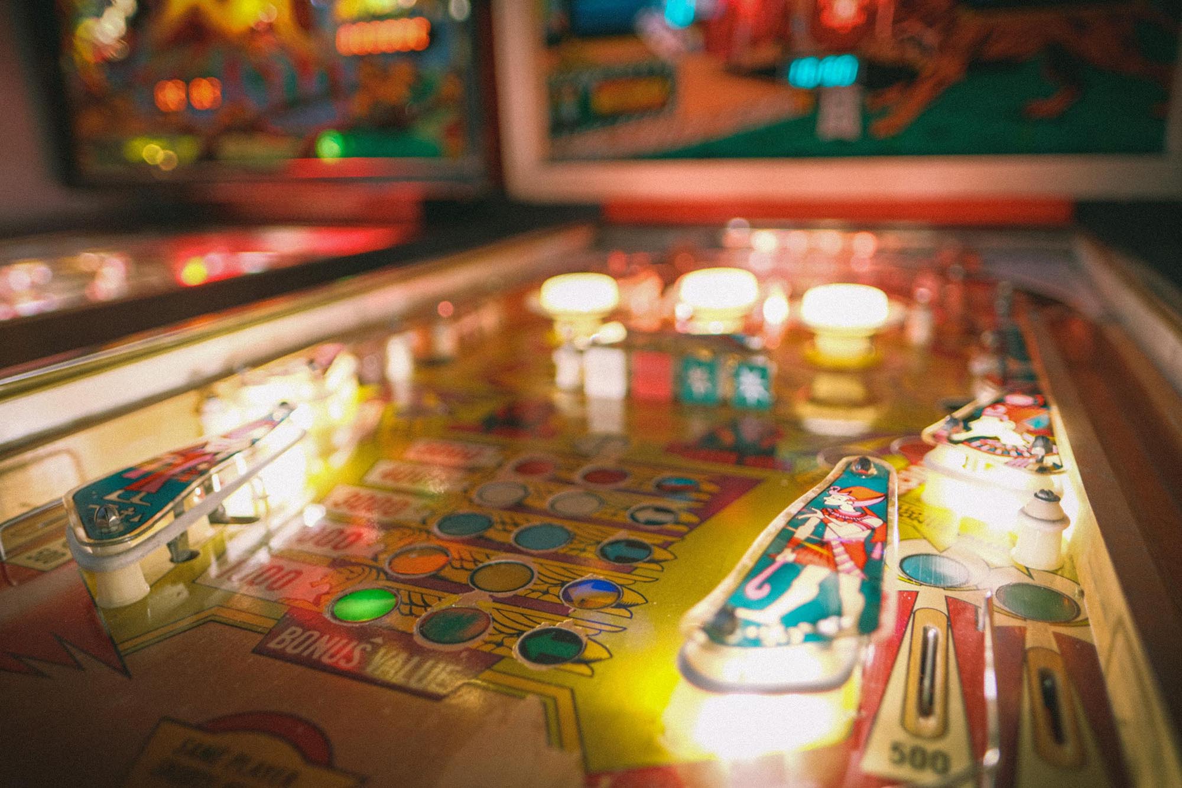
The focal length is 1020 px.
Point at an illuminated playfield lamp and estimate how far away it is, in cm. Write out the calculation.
Position in the image: (844, 321)
Edges: (840, 366), (846, 285)
Size in pixels = √((846 − 840)² + (366 − 285)²) = 81 px
Real size ≈ 5.0 cm
Distance = focal length × real size ÷ size in pixels = 1020 × 5.0 ÷ 81 = 63.0 cm
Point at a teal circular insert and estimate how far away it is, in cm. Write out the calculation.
Position in the image: (1038, 602)
Edges: (997, 593), (1078, 612)
Size in pixels = √((1078 − 997)² + (612 − 593)²) = 83 px
Real size ≈ 3.0 cm
Distance = focal length × real size ÷ size in pixels = 1020 × 3.0 ÷ 83 = 36.9 cm
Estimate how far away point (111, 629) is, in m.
0.369
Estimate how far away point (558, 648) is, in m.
0.354
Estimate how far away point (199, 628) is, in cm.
36.8
